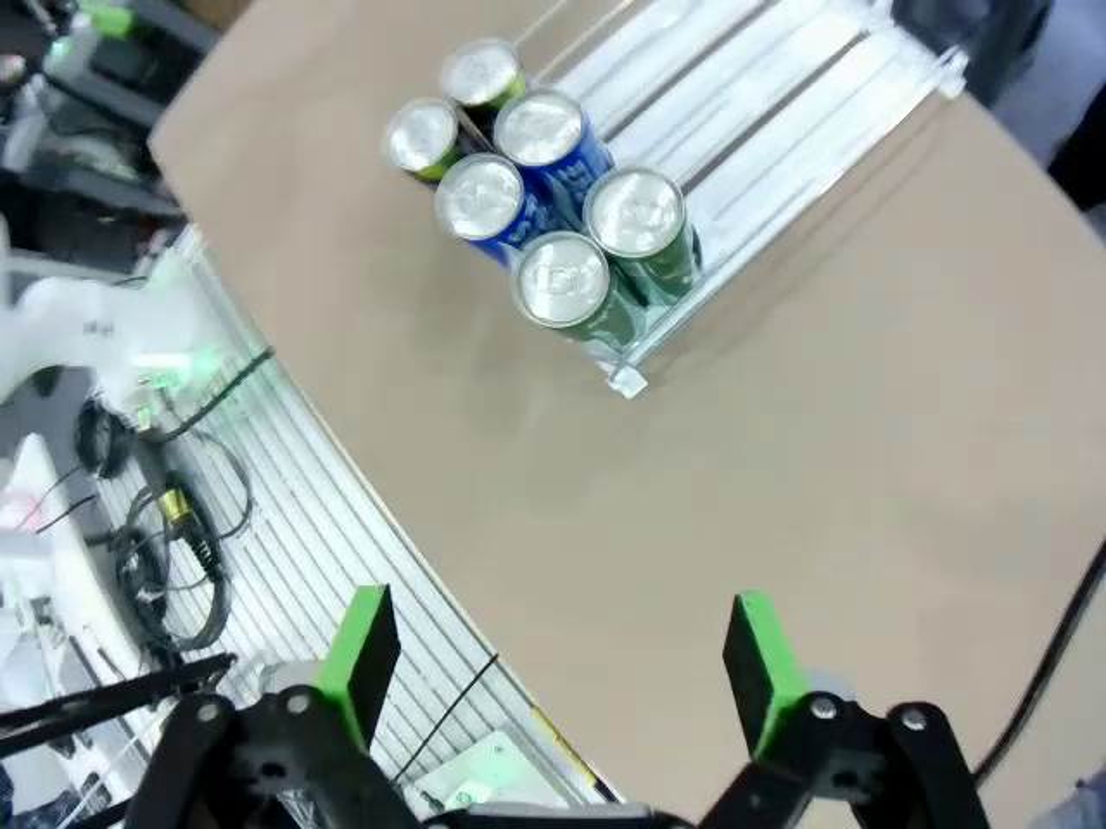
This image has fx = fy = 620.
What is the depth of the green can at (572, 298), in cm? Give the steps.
Actual size ≈ 4.8 cm
Opposite edges: (539, 324), (612, 268)
Apparent size = √((612 − 539)² + (324 − 268)²) = 92 px
Depth = focal length × actual size / apparent size = 620 × 4.8 / 92 = 32.3 cm
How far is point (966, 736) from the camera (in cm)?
36.7
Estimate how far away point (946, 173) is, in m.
0.372
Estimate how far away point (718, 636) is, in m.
0.433
